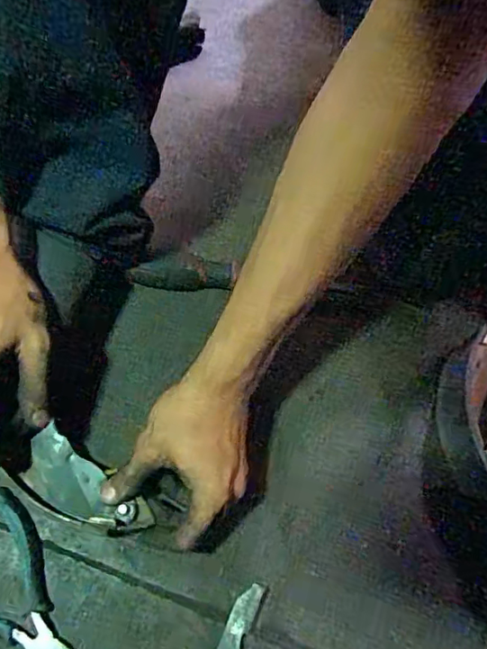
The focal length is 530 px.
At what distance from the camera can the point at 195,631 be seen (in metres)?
0.400

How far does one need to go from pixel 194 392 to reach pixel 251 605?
0.180m

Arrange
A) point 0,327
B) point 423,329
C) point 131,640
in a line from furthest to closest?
point 423,329
point 131,640
point 0,327

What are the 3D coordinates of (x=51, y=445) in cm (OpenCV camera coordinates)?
(-15.7, 10.0, 41.2)

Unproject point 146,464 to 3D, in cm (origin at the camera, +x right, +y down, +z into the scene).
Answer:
(-7.2, 10.4, 37.8)

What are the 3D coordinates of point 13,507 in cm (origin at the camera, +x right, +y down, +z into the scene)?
(-19.5, 15.5, 41.8)

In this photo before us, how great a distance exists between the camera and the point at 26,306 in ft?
1.172

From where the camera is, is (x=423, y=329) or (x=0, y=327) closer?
(x=0, y=327)

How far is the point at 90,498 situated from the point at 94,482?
0.012 meters

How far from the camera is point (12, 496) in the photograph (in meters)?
0.422

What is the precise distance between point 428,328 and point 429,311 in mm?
15

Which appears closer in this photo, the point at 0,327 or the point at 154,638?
the point at 0,327

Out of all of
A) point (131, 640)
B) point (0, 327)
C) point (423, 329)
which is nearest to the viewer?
point (0, 327)

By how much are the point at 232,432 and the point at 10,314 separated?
0.574 ft

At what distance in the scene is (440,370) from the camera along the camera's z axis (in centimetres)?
51.0

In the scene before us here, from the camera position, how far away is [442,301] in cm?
51.1

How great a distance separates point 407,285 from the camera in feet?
1.683

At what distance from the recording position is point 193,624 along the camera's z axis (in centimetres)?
40.2

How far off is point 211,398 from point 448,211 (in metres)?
0.275

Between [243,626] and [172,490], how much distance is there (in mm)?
117

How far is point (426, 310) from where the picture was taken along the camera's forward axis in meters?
0.512

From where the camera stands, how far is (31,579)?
39.7cm
